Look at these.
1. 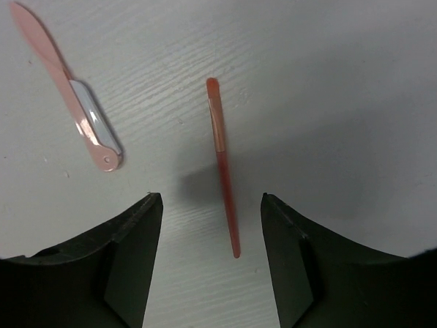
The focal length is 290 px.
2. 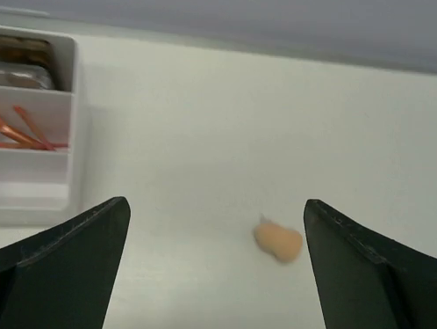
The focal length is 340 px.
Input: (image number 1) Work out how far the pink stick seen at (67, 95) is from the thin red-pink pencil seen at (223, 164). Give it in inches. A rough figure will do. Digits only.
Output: 4
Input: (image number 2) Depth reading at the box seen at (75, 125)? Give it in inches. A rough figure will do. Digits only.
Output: 13
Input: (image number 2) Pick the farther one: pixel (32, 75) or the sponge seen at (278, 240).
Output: sponge seen at (278, 240)
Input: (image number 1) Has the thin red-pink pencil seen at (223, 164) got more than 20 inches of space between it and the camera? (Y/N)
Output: N
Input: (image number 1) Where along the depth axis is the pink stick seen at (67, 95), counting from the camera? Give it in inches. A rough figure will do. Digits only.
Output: 6
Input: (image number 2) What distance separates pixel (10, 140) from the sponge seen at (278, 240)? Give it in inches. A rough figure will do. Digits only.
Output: 12
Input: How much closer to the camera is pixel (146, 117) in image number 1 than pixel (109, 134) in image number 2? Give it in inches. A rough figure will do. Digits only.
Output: 11
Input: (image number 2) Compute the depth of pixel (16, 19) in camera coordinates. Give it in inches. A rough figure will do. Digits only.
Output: 19
